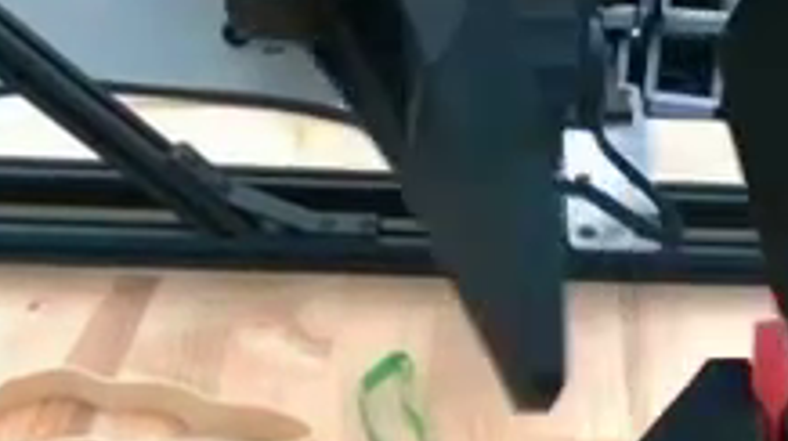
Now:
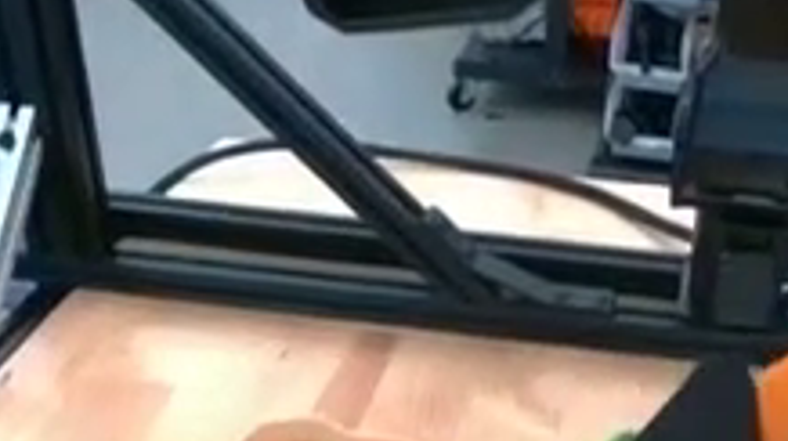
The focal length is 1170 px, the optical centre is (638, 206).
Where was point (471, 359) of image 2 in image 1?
[236, 294]
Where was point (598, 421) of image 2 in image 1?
[368, 344]
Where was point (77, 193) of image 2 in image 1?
out of view
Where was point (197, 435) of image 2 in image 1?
out of view
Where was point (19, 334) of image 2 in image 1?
out of view
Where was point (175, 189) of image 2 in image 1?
out of view
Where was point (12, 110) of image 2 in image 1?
out of view
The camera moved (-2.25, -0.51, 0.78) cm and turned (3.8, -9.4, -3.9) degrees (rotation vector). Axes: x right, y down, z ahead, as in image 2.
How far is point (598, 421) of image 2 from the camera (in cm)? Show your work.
Same point in image 1: (368, 344)
Lens distortion: small
Without the rotation = (368, 344) rotated by (-3.8, 9.4, 3.9) degrees = (552, 407)
Disparity in x = 552 - 598 = -46 px
Pixels from centre = 552 - 638 = -86 px
Depth = (focal length × move right - pixels from centre × move ahead) / disparity = (1170 × (-2.25) - (-86) × 0.78) / (-46) = (-2632.5 - (-67.08)) / (-46) = -2565.42 / (-46) = 55.8 cm
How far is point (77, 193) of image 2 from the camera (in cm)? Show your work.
Same point in image 1: out of view, so can't triangulate
Depth by eye ≈ 60.8 cm
